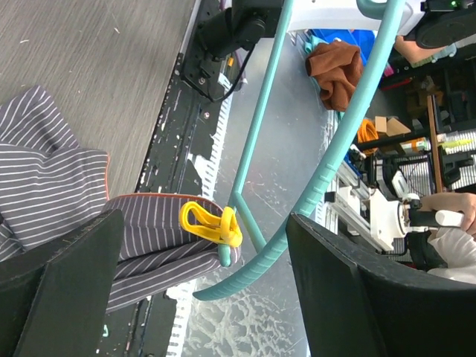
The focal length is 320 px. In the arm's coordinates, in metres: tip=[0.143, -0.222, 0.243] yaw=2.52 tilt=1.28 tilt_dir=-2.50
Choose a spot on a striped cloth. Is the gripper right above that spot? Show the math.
Striped cloth: at (42, 175)
Going straight down, the gripper lands at: (33, 246)
Error right in the image ≈ -0.009 m, after correcting for the viewing angle (in raw pixels, the point is right of the landing spot)
Error up in the image ≈ 0.064 m
Image right, in the arm's axes = (cos(yaw), sin(yaw)) = (cos(2.52), sin(2.52)) = (-0.813, 0.582)
Image up, in the arm's axes = (-sin(yaw), cos(yaw)) = (-0.582, -0.813)
Move = error right × image right + error up × image up = -0.009 × (-0.813, 0.582) + 0.064 × (-0.582, -0.813) = (-0.030, -0.057) m
New position = tip + move = (0.143, -0.222) + (-0.030, -0.057) = (0.113, -0.279) m
Length of the move = √((-0.030)² + (-0.057)²) = 0.064 m
Lined up (within 0.02 m)? 0.064 ≥ 0.02, so no
